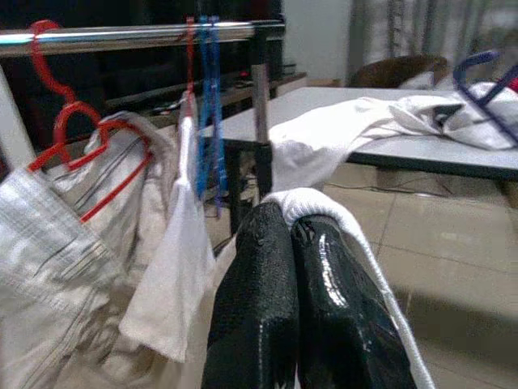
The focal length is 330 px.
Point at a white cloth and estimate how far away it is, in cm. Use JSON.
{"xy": [312, 143], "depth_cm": 54.6}
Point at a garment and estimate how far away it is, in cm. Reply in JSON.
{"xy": [267, 279], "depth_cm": 6.2}
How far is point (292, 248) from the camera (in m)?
0.076
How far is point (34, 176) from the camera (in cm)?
27.0
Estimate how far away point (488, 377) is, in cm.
91.6
